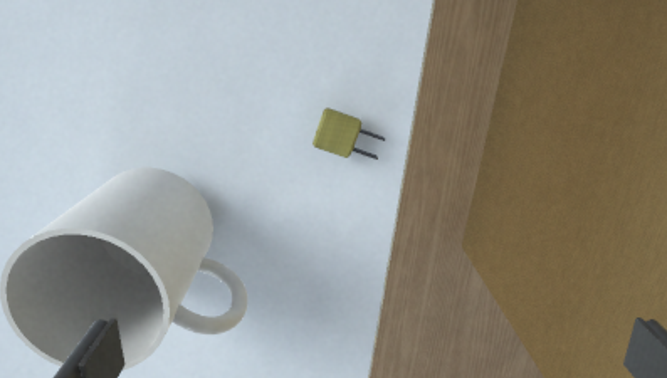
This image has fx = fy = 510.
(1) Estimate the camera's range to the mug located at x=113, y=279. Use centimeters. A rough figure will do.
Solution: Approximately 33 centimeters
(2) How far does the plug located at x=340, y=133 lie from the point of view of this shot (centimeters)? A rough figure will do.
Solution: Approximately 32 centimeters
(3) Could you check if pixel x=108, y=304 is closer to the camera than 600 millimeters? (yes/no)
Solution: Yes
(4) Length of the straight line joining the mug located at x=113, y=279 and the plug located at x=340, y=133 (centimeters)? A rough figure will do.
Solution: Approximately 18 centimeters
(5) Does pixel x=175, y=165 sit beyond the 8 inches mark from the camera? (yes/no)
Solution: Yes
